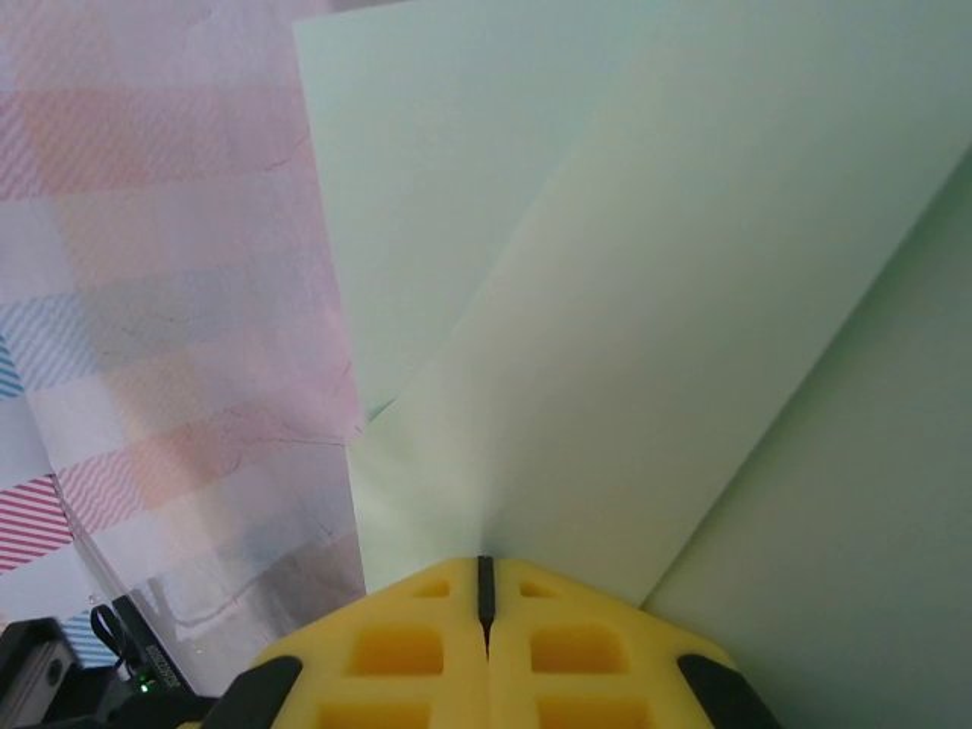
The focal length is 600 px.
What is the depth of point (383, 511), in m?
0.113
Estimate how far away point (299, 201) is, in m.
0.100
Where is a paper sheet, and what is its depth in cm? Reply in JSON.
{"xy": [757, 160], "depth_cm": 4.9}
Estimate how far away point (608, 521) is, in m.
0.073
